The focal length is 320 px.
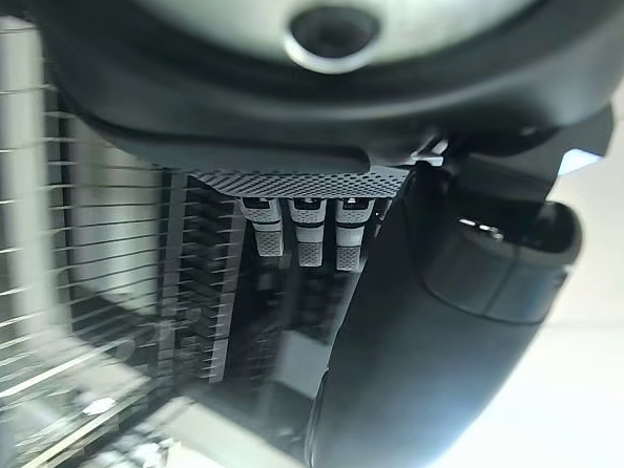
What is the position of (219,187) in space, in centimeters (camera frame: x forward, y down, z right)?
(10.9, -1.5, -3.1)

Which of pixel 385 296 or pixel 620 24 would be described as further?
pixel 385 296

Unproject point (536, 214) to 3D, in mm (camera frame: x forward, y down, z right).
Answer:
(58, -4, 42)

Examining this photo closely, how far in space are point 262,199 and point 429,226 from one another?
0.313ft

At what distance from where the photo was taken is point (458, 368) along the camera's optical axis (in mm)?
70

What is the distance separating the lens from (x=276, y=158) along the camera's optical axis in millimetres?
66

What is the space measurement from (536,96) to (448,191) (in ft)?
0.06

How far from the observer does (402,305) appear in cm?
7.0

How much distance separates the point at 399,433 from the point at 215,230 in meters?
0.42

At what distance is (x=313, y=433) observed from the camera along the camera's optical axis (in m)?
0.11

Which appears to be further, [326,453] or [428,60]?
[326,453]

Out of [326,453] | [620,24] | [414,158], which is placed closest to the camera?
[620,24]

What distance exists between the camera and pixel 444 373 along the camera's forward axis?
0.07 meters

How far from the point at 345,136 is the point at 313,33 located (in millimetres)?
17

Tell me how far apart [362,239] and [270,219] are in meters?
0.06

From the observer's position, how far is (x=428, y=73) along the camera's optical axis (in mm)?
50

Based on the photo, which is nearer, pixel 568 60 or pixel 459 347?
pixel 568 60

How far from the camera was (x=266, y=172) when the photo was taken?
73mm

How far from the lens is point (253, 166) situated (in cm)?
6.9

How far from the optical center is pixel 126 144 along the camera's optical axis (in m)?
0.07

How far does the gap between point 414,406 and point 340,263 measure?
4.70 inches

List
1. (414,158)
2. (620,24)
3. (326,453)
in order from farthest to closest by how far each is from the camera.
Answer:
(326,453) → (414,158) → (620,24)

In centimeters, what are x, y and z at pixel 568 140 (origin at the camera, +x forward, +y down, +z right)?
(5.5, -1.7, 4.6)
